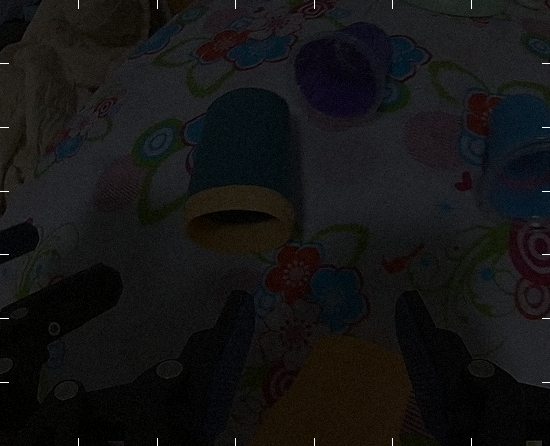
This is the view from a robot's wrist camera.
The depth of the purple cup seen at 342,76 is 0.298 m.
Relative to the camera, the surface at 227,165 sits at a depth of 0.203 m.
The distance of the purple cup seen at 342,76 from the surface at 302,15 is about 0.148 m.
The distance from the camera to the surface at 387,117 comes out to 0.272 m.
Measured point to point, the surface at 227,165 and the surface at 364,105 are 0.127 m apart.
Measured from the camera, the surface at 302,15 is 0.381 m away.
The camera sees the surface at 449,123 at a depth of 0.258 m.
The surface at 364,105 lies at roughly 0.263 m from the camera.
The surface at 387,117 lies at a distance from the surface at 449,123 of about 0.052 m.
